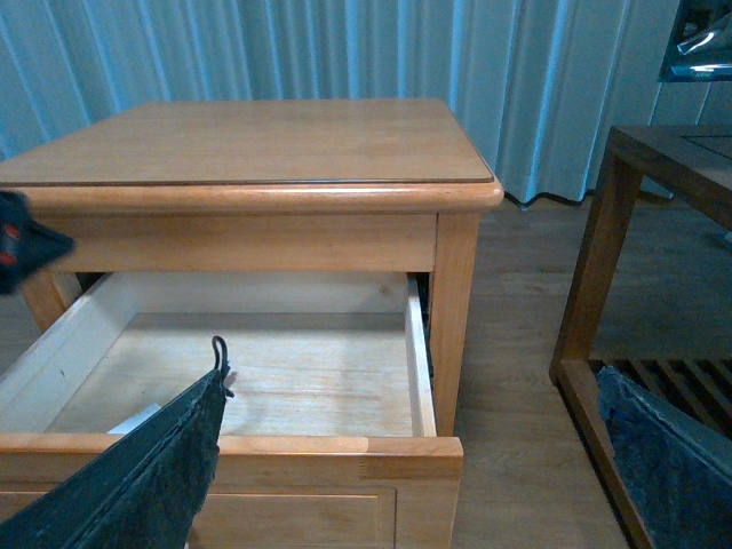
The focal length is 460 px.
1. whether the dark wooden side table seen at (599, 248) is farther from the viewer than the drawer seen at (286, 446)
Yes.
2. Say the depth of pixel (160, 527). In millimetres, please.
It's about 75 mm away.
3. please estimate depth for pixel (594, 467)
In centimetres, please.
It's roughly 70.5 cm from the lens.
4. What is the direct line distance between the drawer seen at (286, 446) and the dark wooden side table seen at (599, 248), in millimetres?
Somewhere around 611 mm.
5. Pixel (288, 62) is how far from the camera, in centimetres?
The camera is 134.3 cm from pixel (288, 62).
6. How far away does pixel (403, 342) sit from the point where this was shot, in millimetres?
496 mm or so.
